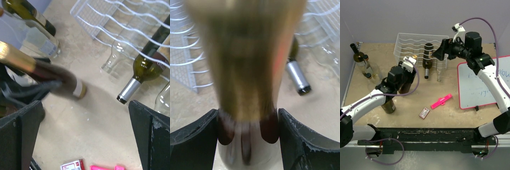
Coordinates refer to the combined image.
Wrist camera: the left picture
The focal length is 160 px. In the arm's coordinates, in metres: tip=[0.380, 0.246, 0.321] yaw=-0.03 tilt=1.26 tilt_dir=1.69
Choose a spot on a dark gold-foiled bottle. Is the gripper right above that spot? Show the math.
Dark gold-foiled bottle: at (50, 75)
Going straight down, the gripper lands at: (137, 125)
Offset right in the image ≈ -0.122 m
Offset up in the image ≈ 0.086 m
Image right, in the arm's axes = (cos(yaw), sin(yaw)) = (cos(-0.03), sin(-0.03)) = (1.000, -0.030)
Image up, in the arm's axes = (-sin(yaw), cos(yaw)) = (0.030, 1.000)
Move = offset right * image right + offset up * image up = -0.122 * (1.000, -0.030) + 0.086 * (0.030, 1.000) = (-0.119, 0.090) m
Target = tip + move = (0.380, 0.246) + (-0.119, 0.090) = (0.261, 0.336) m
Distance to move = sqrt((-0.119)^2 + 0.090^2) = 0.149 m
Lined up (within 0.02 m)? 0.149 >= 0.02, so no
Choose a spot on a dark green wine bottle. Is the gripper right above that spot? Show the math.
Dark green wine bottle: at (161, 52)
Going straight down, the gripper lands at: (137, 125)
Offset right in the image ≈ 0.083 m
Offset up in the image ≈ 0.157 m
Image right, in the arm's axes = (cos(yaw), sin(yaw)) = (cos(-0.03), sin(-0.03)) = (1.000, -0.030)
Image up, in the arm's axes = (-sin(yaw), cos(yaw)) = (0.030, 1.000)
Move = offset right * image right + offset up * image up = 0.083 * (1.000, -0.030) + 0.157 * (0.030, 1.000) = (0.088, 0.155) m
Target = tip + move = (0.380, 0.246) + (0.088, 0.155) = (0.468, 0.401) m
Distance to move = sqrt(0.088^2 + 0.155^2) = 0.178 m
Lined up (within 0.02 m)? 0.178 >= 0.02, so no
